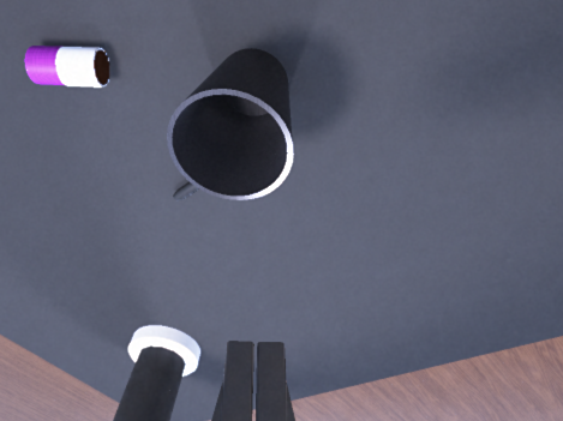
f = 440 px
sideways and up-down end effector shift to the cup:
left by 18 millimetres, then up by 20 millimetres
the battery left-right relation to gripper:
left
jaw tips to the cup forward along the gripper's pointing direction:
199 millimetres
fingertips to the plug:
248 millimetres
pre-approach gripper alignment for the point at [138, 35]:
left by 84 millimetres, then up by 79 millimetres
